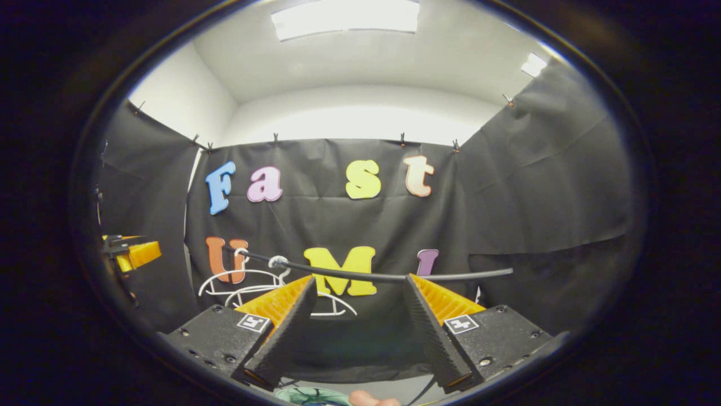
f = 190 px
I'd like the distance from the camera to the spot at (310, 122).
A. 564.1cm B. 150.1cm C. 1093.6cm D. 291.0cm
B. 150.1cm

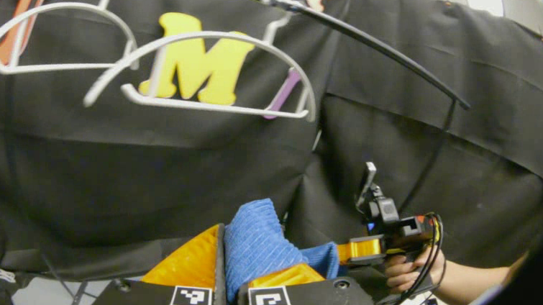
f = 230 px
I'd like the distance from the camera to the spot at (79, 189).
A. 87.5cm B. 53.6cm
B. 53.6cm

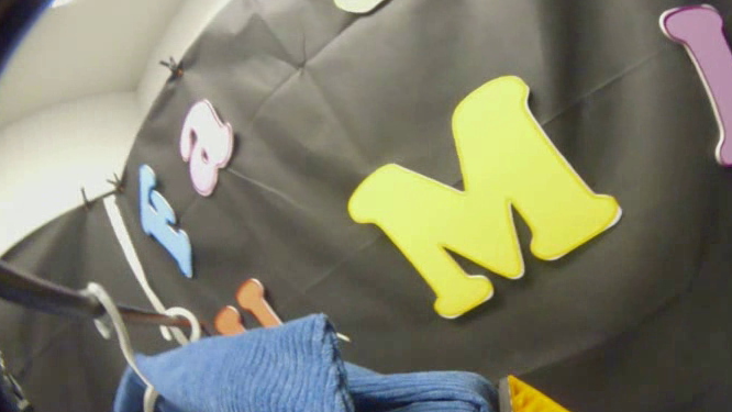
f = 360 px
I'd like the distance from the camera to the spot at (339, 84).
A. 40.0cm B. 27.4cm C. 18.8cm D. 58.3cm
D. 58.3cm

